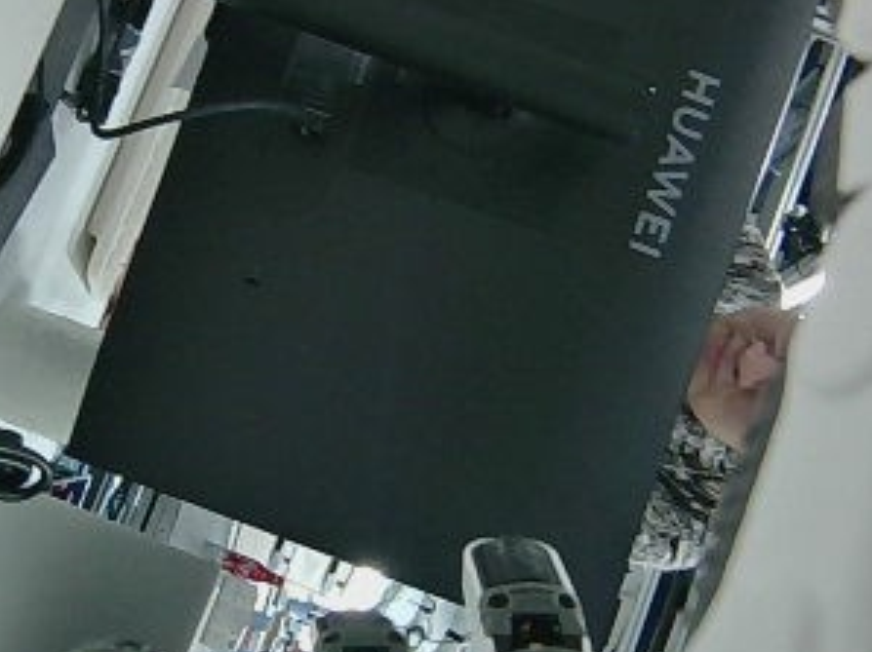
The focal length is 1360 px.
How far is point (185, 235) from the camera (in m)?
0.764
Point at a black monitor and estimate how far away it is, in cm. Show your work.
Position in the image: (408, 326)
Edge pixels: (211, 23), (746, 205)
Apparent size = √((746 - 211)² + (205 - 23)²) = 565 px
Physical size ≈ 31.3 cm
Depth = focal length × physical size / apparent size = 1360 × 31.3 / 565 = 75.3 cm
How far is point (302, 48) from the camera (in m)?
0.765
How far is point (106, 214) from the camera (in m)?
1.075
